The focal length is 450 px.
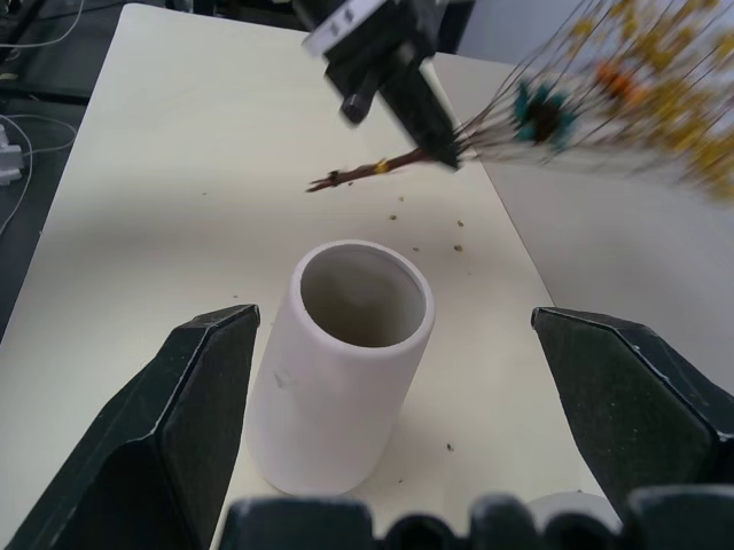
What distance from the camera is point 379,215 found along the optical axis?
41.5 centimetres

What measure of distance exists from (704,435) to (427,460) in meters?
0.242

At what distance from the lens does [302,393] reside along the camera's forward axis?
0.601 feet

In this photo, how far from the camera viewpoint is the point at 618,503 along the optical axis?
0.244 ft

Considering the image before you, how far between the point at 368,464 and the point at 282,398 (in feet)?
0.244

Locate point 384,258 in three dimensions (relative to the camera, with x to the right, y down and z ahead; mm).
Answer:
(10, -6, 192)

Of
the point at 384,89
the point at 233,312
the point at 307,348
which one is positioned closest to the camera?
the point at 233,312

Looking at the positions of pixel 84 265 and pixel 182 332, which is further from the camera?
pixel 84 265

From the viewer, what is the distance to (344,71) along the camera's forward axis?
249 millimetres

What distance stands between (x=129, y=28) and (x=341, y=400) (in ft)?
1.787

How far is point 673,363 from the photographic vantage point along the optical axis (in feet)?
0.224

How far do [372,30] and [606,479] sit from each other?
22.7 centimetres

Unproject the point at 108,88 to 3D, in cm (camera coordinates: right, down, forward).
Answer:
(-24.9, -18.2, 44.2)

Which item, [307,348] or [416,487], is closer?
[307,348]

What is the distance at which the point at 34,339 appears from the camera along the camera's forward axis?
0.272 metres

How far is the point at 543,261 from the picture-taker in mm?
437

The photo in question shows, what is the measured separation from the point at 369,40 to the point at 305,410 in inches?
7.41

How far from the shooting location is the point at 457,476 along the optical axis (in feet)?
0.921

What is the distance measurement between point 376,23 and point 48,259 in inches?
10.38

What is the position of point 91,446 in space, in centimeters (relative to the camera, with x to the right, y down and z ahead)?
(-3.4, 2.2, 5.6)

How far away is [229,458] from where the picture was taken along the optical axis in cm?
8.3

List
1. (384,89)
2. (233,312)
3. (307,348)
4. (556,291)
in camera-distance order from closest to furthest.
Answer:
(233,312), (307,348), (384,89), (556,291)

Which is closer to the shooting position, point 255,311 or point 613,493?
point 613,493
